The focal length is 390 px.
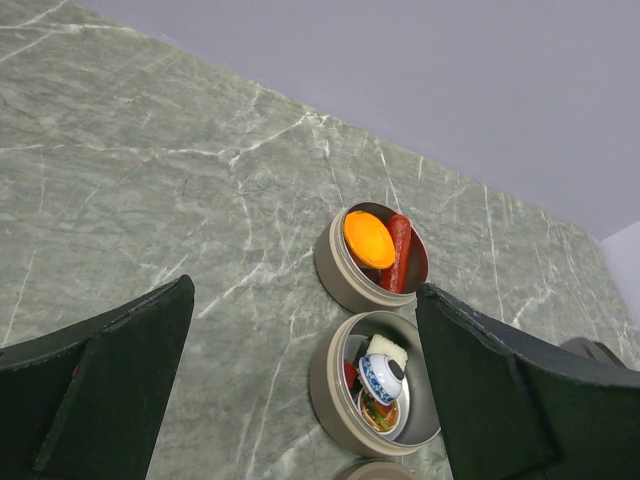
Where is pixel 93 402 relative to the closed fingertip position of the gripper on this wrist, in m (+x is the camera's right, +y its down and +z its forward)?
(-0.044, 0.018, -0.064)

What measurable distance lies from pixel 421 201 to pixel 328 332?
0.28 m

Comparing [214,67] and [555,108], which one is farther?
[555,108]

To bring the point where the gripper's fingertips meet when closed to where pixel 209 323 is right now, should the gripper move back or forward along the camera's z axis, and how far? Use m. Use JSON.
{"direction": "forward", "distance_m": 0.171}

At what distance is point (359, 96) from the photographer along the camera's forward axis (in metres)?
0.55

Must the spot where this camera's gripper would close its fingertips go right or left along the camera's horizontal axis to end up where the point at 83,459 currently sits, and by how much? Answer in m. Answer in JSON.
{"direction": "left", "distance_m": 0.044}

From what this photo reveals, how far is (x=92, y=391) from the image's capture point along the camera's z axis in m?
0.09

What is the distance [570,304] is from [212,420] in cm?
60.3

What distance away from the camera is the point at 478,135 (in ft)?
2.02

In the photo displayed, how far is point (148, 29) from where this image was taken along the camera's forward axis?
0.46 m

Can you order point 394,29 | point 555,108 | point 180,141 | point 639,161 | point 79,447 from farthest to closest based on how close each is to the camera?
point 639,161
point 555,108
point 394,29
point 180,141
point 79,447

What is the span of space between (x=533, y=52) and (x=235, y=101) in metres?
0.39

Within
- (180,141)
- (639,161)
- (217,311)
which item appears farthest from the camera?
(639,161)

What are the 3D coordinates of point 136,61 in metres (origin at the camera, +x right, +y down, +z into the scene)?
(-0.202, -0.201, 0.430)

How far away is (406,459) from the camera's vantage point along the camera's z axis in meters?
0.34

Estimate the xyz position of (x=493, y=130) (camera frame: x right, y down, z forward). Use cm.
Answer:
(27.4, -17.6, 60.9)

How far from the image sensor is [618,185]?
72.2cm

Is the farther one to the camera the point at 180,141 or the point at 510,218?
the point at 510,218

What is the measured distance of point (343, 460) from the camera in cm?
31.6

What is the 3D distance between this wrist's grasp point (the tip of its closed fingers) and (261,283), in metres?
0.22

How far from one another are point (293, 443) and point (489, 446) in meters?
0.25

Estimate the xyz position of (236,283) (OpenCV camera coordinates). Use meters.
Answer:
(-0.074, 0.037, 0.352)

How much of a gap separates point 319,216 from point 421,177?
23.2 centimetres

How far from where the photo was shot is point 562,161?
2.192 feet

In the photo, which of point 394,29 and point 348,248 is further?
point 394,29

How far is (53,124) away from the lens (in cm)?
34.2

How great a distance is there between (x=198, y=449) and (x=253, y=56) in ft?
1.45
